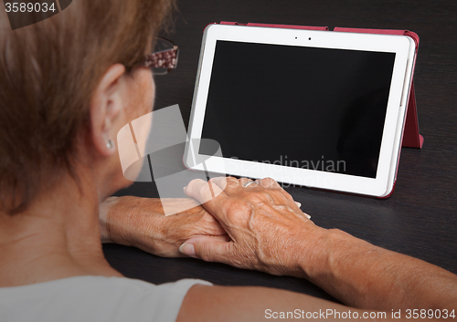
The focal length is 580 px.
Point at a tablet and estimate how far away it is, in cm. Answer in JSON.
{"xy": [301, 107], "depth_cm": 67.9}
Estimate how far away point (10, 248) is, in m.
0.46
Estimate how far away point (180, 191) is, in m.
0.69
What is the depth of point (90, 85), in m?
0.44
